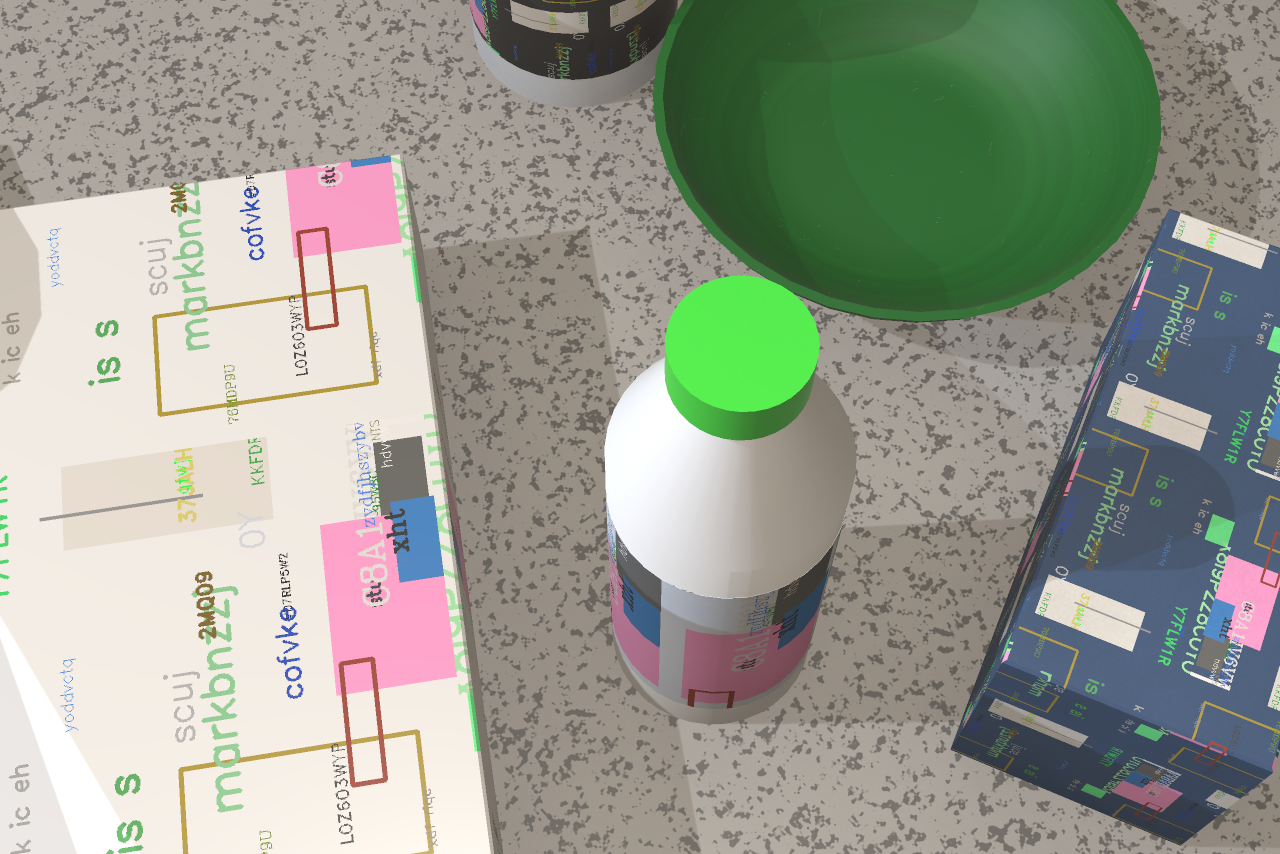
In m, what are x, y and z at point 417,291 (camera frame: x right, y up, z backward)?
(-0.061, 0.037, -0.488)

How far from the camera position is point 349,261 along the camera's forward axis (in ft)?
1.61

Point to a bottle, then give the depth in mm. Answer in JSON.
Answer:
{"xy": [725, 503], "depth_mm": 371}

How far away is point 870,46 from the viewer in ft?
1.91

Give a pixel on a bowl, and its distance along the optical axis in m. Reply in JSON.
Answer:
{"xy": [909, 144], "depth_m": 0.567}

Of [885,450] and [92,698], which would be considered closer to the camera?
[92,698]

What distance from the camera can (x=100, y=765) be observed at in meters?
0.43

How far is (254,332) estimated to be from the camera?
48.3 centimetres

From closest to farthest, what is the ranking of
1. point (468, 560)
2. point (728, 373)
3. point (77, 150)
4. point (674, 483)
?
point (728, 373), point (674, 483), point (468, 560), point (77, 150)

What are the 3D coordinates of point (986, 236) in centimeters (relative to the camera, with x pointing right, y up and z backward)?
(10.7, 5.9, -55.3)

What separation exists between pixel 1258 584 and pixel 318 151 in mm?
315

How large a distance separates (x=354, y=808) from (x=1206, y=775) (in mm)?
203

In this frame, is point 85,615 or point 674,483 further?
point 85,615

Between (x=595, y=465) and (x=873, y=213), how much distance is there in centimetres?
12.0

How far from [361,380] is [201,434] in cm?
4.4

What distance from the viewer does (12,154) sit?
571 millimetres

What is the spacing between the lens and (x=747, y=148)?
0.56 metres

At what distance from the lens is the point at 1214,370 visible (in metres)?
0.45

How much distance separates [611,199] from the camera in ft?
1.85
